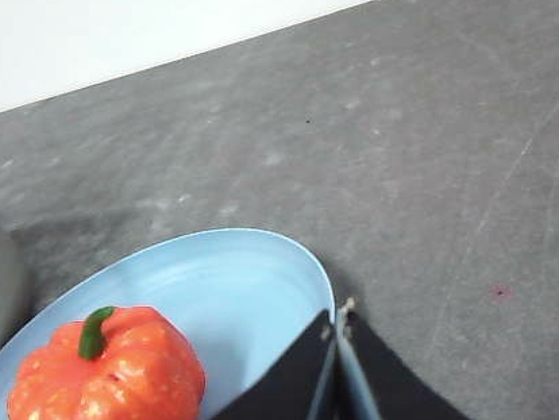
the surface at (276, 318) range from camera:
32.5 cm
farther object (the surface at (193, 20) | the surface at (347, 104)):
The surface at (193, 20)
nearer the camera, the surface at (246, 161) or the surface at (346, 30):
The surface at (246, 161)
